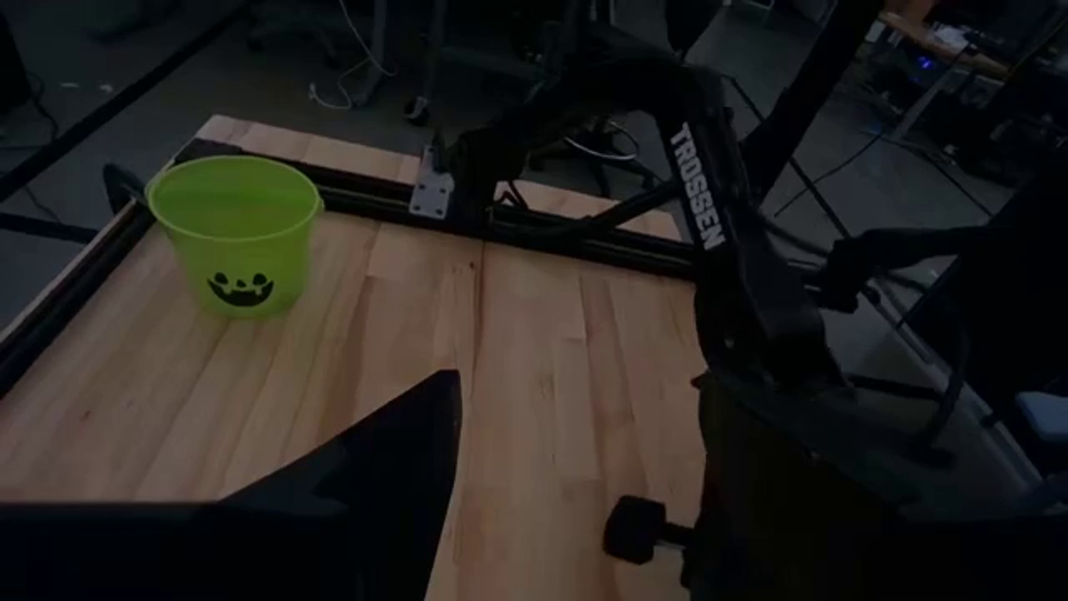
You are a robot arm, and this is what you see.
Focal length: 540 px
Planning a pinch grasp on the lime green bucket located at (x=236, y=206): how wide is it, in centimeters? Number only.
14.3
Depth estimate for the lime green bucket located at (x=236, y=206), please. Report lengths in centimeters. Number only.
57.9
